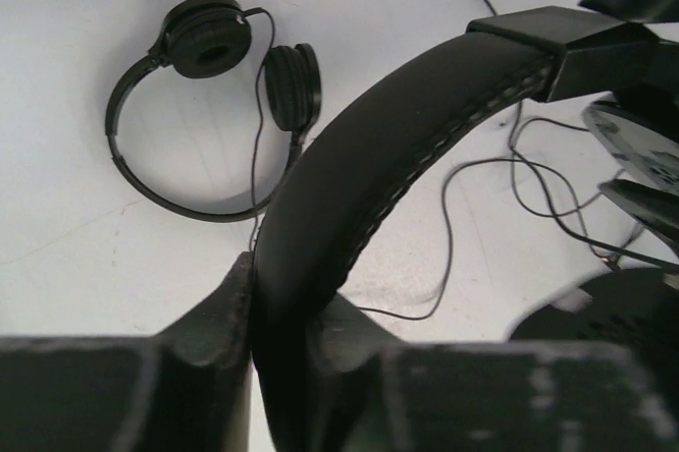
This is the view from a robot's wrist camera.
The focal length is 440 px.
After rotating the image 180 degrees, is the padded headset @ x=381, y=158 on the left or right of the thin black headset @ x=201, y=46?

left

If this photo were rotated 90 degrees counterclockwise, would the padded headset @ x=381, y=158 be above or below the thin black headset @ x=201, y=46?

above

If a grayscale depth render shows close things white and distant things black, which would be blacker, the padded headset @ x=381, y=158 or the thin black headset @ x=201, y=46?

the thin black headset

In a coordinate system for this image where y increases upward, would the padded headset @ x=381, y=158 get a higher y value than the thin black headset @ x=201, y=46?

no

